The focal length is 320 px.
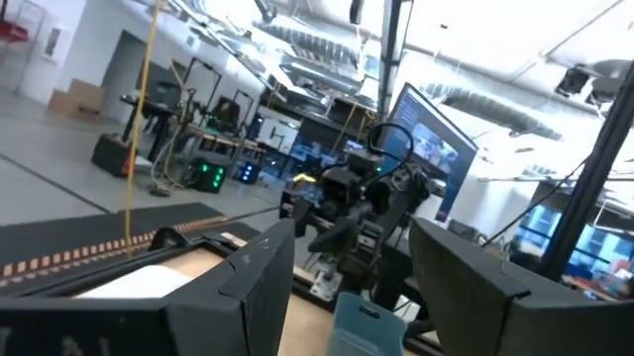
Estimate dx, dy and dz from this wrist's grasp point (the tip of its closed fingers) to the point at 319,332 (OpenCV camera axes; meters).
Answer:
(-0.010, 0.279, 0.519)

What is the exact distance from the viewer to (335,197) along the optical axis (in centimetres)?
51.3

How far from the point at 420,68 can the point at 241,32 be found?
3.187 m

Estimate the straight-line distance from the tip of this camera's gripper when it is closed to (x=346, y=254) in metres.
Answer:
0.396

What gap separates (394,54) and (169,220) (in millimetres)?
3203

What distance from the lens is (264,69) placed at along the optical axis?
18.576 feet

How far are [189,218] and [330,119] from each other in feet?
9.758

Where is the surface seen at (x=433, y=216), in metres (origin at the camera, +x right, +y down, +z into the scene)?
(0.456, 0.141, 1.285)

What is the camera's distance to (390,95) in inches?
185.61

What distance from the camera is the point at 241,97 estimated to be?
5593 millimetres

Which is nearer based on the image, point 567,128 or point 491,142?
point 567,128

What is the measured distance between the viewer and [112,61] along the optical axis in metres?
5.262

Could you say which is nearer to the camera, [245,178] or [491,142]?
[491,142]

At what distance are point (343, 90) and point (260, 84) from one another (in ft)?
4.887

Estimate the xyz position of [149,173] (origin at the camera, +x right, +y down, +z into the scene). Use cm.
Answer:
(-234.4, -10.3, 439.1)

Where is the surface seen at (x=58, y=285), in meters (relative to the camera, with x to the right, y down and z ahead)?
(-0.353, 0.142, 0.430)

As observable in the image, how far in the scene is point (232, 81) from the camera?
5605 millimetres

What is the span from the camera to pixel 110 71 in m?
5.272

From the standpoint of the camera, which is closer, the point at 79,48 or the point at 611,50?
the point at 611,50

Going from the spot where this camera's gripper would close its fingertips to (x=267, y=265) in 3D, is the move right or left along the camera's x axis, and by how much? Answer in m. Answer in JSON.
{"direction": "left", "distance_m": 0.022}

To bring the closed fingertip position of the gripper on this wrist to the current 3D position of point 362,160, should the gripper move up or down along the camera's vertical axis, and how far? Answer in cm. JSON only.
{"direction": "up", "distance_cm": 5.4}

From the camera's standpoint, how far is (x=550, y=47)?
10.614ft

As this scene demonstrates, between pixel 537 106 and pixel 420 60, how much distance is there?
1.548 m

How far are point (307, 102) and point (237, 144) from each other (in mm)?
1435

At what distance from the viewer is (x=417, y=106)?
3.979 feet

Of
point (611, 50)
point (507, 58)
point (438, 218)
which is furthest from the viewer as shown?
point (507, 58)

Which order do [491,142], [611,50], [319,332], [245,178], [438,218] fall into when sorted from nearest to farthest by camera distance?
[319,332] < [438,218] < [611,50] < [491,142] < [245,178]
